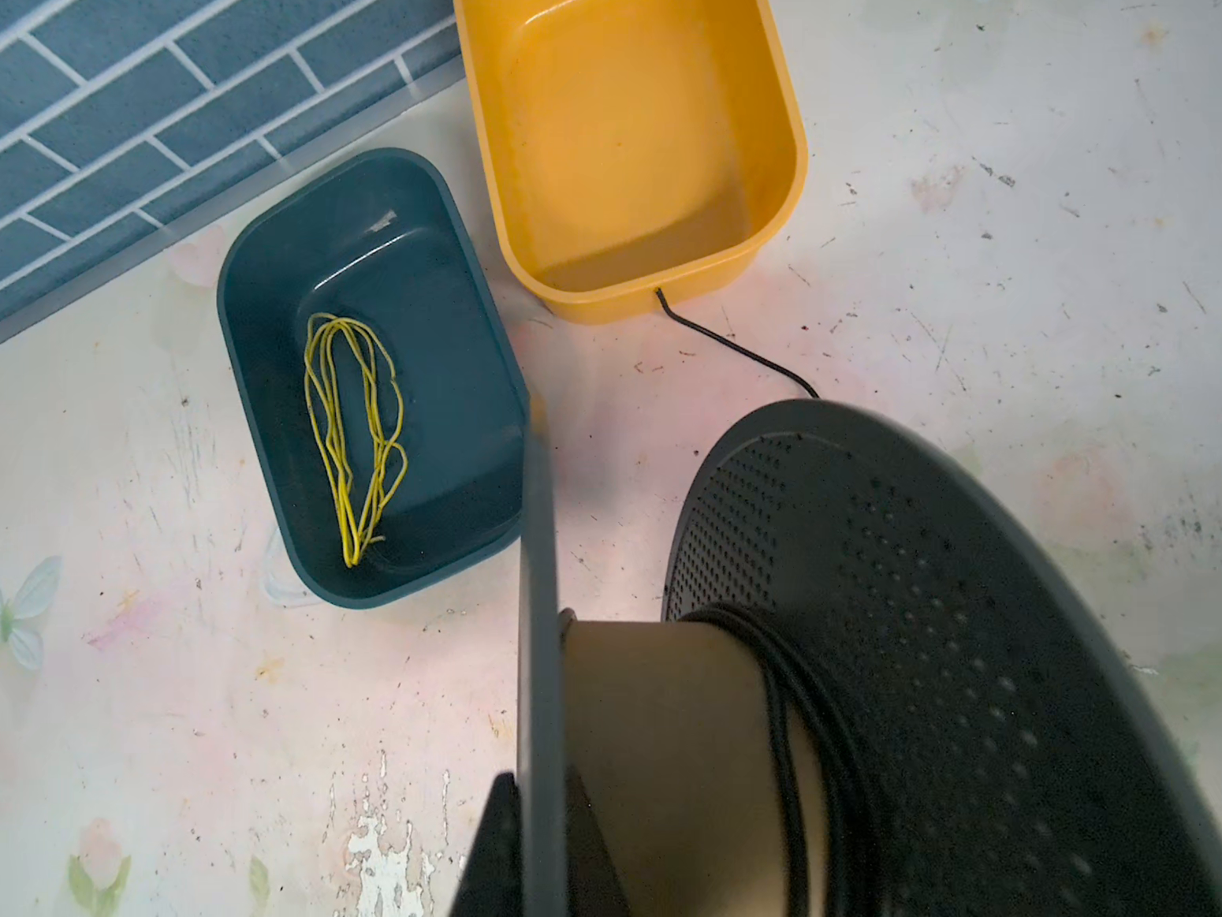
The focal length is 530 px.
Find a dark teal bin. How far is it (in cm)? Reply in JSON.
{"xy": [452, 341], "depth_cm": 36.7}
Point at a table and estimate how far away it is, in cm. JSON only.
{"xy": [123, 462], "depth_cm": 42.8}
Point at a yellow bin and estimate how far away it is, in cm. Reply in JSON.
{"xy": [776, 135], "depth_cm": 28.6}
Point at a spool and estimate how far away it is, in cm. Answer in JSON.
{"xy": [942, 667], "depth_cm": 8.0}
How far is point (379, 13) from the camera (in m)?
0.37
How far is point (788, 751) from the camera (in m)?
0.10
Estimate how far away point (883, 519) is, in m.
0.09
